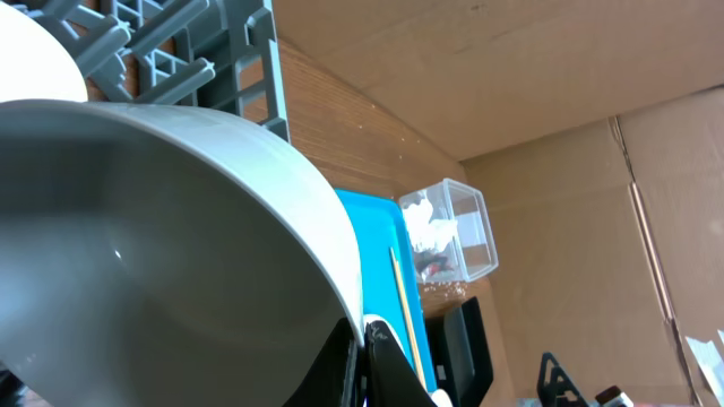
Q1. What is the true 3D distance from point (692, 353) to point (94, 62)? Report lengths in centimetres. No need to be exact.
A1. 138 cm.

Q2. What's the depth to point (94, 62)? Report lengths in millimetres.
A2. 198 mm.

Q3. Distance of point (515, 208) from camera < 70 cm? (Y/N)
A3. N.

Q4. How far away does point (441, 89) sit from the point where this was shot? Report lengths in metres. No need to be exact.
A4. 0.71 m.

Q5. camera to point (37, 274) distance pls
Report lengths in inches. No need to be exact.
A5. 5 in.

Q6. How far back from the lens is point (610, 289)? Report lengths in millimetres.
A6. 1071 mm.

